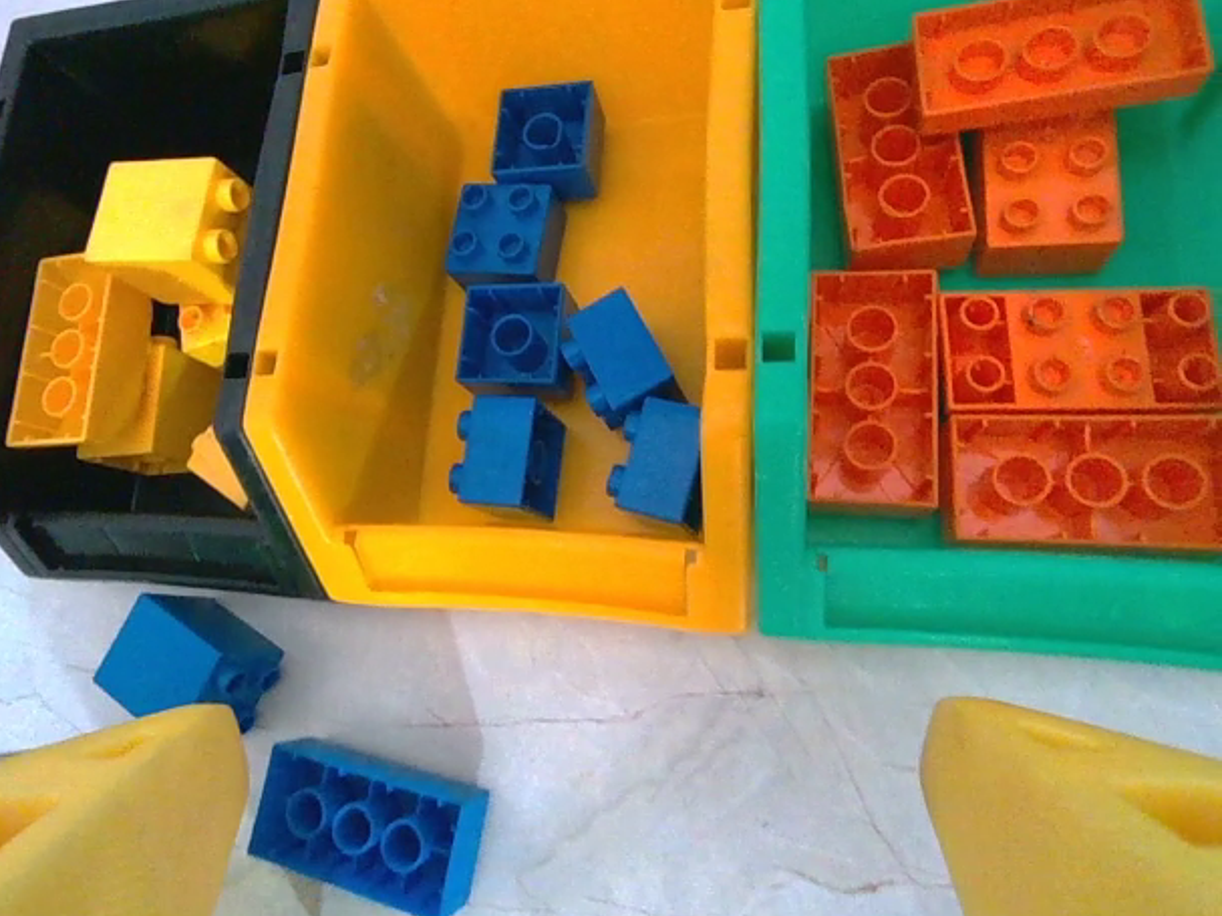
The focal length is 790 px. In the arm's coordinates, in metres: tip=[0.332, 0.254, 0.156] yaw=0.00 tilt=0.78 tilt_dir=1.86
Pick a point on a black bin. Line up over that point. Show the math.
Black bin: pixel (55, 544)
Where the gripper would land: (714, 704)
Error right in the picture ≈ -0.208 m
Error up in the picture ≈ 0.050 m
Picture right, in the arm's axes = (cos(yaw), sin(yaw)) = (cos(0.00), sin(0.00)) = (1.000, 0.000)
Picture up, in the arm's axes = (-sin(yaw), cos(yaw)) = (0.000, 1.000)
Move = error right × picture right + error up × picture up = -0.208 × (1.000, 0.000) + 0.050 × (0.000, 1.000) = (-0.208, 0.050) m
New position = tip + move = (0.332, 0.254) + (-0.208, 0.050) = (0.124, 0.304) m
Length of the move = √((-0.208)² + 0.050²) = 0.214 m
Already lined up (within 0.02 m)? 0.214 ≥ 0.02, so no
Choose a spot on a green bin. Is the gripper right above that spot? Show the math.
Green bin: pixel (790, 586)
Where the gripper would land: (714, 704)
Error right in the picture ≈ 0.024 m
Error up in the picture ≈ 0.027 m
Picture right, in the arm's axes = (cos(yaw), sin(yaw)) = (cos(0.00), sin(0.00)) = (1.000, 0.000)
Picture up, in the arm's axes = (-sin(yaw), cos(yaw)) = (0.000, 1.000)
Move = error right × picture right + error up × picture up = 0.024 × (1.000, 0.000) + 0.027 × (0.000, 1.000) = (0.024, 0.027) m
New position = tip + move = (0.332, 0.254) + (0.024, 0.027) = (0.356, 0.281) m
Length of the move = √(0.024² + 0.027²) = 0.036 m
Lined up (within 0.02 m)? 0.036 ≥ 0.02, so no
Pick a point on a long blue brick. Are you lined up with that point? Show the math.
Long blue brick: pixel (367, 832)
Where the gripper would land: (714, 704)
Error right in the picture ≈ -0.100 m
Error up in the picture ≈ -0.035 m
Picture right, in the arm's axes = (cos(yaw), sin(yaw)) = (cos(0.00), sin(0.00)) = (1.000, 0.000)
Picture up, in the arm's axes = (-sin(yaw), cos(yaw)) = (0.000, 1.000)
Move = error right × picture right + error up × picture up = -0.100 × (1.000, 0.000) + (-0.035) × (0.000, 1.000) = (-0.100, -0.035) m
New position = tip + move = (0.332, 0.254) + (-0.100, -0.035) = (0.232, 0.219) m
Length of the move = √((-0.100)² + (-0.035)²) = 0.106 m
Lined up (within 0.02 m)? 0.106 ≥ 0.02, so no
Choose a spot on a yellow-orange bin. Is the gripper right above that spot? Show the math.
Yellow-orange bin: pixel (399, 323)
Where the gripper would land: (714, 704)
Error right in the picture ≈ -0.086 m
Error up in the picture ≈ 0.113 m
Picture right, in the arm's axes = (cos(yaw), sin(yaw)) = (cos(0.00), sin(0.00)) = (1.000, 0.000)
Picture up, in the arm's axes = (-sin(yaw), cos(yaw)) = (0.000, 1.000)
Move = error right × picture right + error up × picture up = -0.086 × (1.000, 0.000) + 0.113 × (0.000, 1.000) = (-0.086, 0.113) m
New position = tip + move = (0.332, 0.254) + (-0.086, 0.113) = (0.246, 0.367) m
Length of the move = √((-0.086)² + 0.113²) = 0.142 m
Lined up (within 0.02 m)? 0.142 ≥ 0.02, so no
